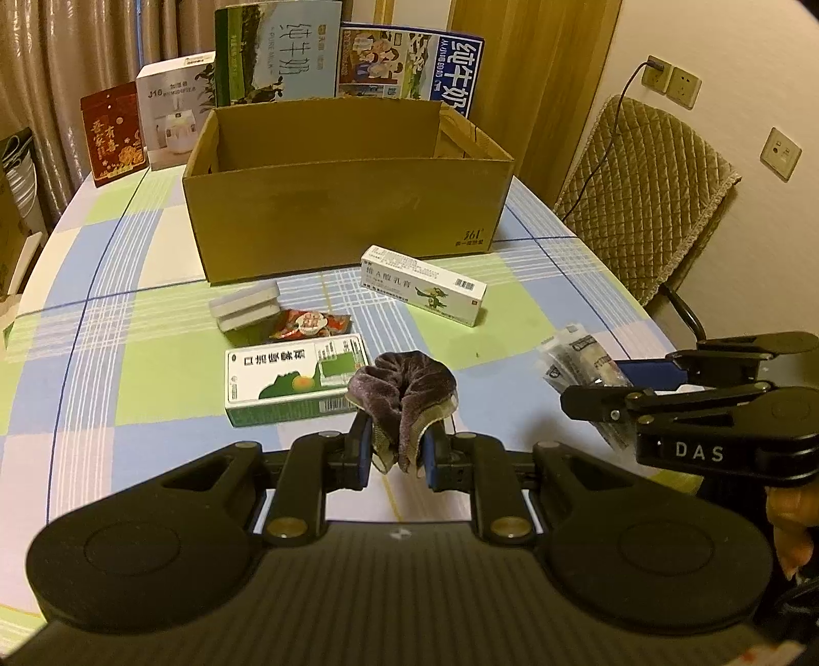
Using a heat-style depth colormap where near is light and far is dark, would the red candy packet at (310, 324) or the padded chair at (645, 195) be the lighter patch? Answer the padded chair at (645, 195) or the red candy packet at (310, 324).
the red candy packet

Is it true that the part of the small white box at (246, 308) is anywhere but the left half of the image?
no

If the robot exchanged the positions of the red candy packet at (310, 324) and the padded chair at (645, 195), would the red candy packet at (310, 324) appear on the right or left of the padded chair at (645, 195)?
right

Seen from the reverse side of a transparent slide of this photo, which side of the dark purple velvet scrunchie at (402, 384) is the padded chair at (645, 195) on: left or right?
left

If someone viewed this photo upside down, would the padded chair at (645, 195) look lower than the red candy packet at (310, 324) to them?
yes

